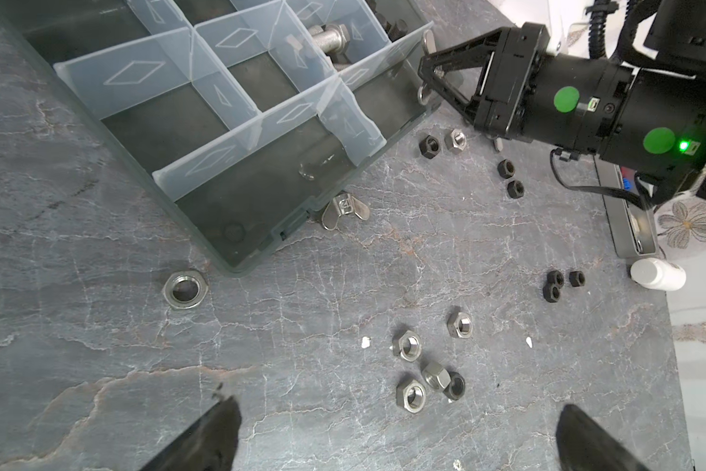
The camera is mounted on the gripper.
How far to the left or right of where the gripper is pointing is the black nut near (429,146)?
Answer: 4.1 cm to the right
How far across, left or right, is the large nut near (461,320) from the jaws?
Answer: 6.9 cm to the right
left or right of the gripper, the silver nut near (410,390)?
Answer: right
how far ahead of the gripper tips is the black nut near (429,146) along its axis
Answer: 30.4 cm
